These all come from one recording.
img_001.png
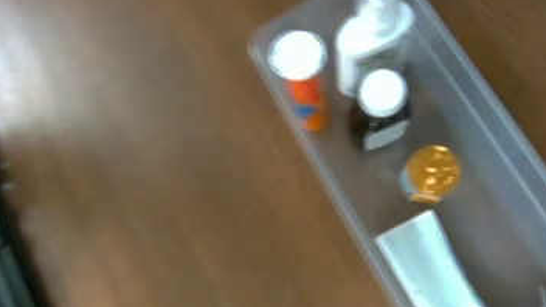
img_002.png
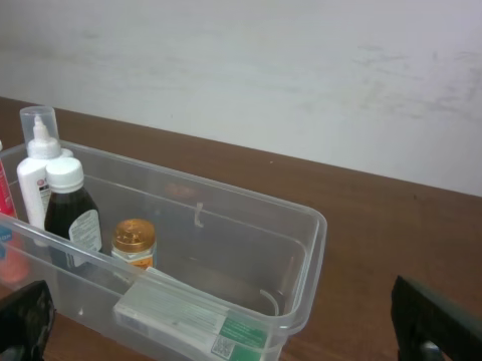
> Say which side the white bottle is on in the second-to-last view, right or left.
Right.
